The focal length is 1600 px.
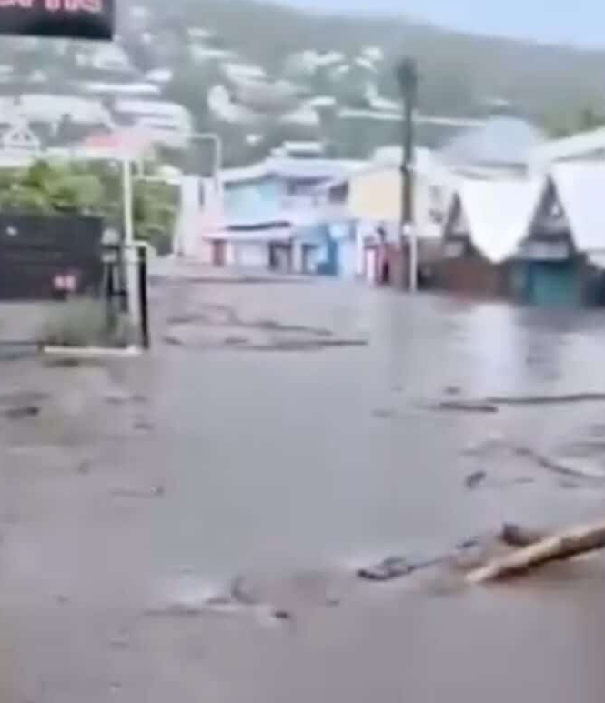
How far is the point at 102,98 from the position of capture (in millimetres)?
31030

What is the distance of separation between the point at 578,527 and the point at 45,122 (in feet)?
64.5

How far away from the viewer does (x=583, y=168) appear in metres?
31.8

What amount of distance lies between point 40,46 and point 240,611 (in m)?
6.64

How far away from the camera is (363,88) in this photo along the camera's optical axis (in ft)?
160

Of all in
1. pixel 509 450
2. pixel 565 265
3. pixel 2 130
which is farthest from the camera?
pixel 565 265

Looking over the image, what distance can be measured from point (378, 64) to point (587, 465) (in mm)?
37969

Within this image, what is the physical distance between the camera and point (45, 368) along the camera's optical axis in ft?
40.6

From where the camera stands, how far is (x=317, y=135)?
2228 inches

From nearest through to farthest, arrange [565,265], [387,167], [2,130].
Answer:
[2,130], [565,265], [387,167]

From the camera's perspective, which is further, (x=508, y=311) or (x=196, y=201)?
(x=196, y=201)

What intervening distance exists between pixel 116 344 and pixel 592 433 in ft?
21.0

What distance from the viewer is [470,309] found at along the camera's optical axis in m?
24.7

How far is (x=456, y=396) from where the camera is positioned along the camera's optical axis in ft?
34.8

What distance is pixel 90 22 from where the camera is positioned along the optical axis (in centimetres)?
699

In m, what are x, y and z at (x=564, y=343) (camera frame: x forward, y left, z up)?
(16.50, -2.71, 0.08)

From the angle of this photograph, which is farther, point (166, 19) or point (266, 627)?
point (166, 19)

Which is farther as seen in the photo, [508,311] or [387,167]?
[387,167]

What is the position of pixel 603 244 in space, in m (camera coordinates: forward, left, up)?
(29.33, -5.55, 1.98)

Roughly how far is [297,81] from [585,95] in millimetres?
10126

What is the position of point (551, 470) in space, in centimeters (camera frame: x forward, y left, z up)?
(726, -113, -54)

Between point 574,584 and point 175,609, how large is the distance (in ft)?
3.97

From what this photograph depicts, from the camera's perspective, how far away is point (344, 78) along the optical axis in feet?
149
